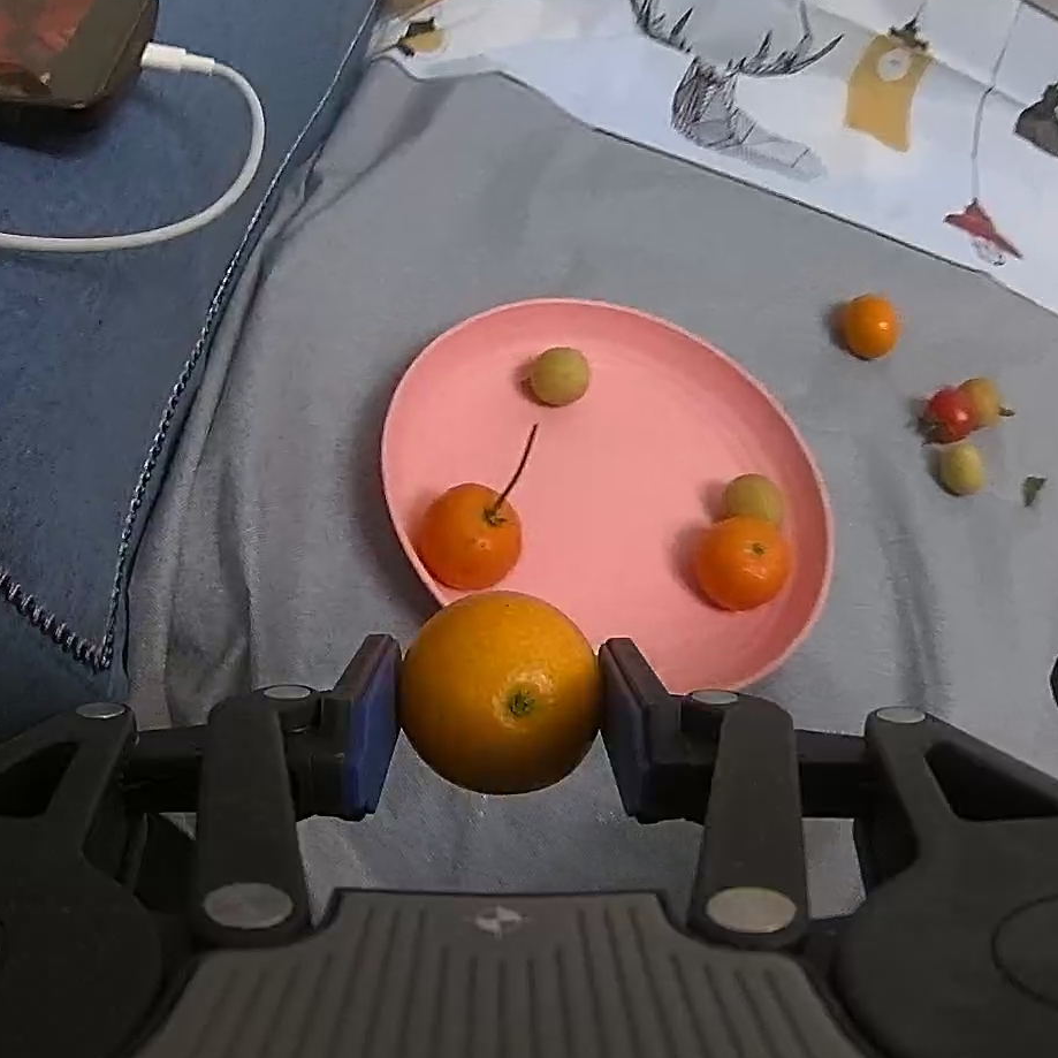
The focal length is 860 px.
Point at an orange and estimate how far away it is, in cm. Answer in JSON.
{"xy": [502, 692], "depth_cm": 12.4}
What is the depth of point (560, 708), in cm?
12.5
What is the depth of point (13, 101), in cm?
19.6
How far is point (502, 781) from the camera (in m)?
0.125
